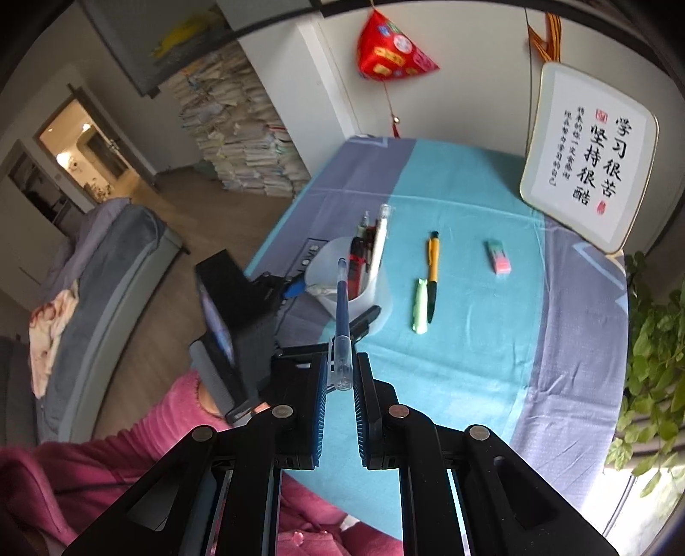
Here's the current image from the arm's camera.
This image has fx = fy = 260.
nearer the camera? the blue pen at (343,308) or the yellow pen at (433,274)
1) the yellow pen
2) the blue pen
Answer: 2
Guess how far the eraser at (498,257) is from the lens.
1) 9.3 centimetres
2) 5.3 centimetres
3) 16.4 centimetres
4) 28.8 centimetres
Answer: 4
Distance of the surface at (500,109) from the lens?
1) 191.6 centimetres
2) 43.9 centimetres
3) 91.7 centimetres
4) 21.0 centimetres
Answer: 2
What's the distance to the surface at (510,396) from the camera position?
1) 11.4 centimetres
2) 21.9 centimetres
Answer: 2
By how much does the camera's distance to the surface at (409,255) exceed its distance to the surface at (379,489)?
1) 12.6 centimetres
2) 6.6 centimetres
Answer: 1
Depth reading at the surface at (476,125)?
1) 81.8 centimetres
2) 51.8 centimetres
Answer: 2
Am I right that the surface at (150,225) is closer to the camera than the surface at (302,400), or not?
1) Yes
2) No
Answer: 2
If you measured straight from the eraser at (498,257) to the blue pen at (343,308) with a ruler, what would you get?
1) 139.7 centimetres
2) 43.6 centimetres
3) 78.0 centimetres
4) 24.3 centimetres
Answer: 4
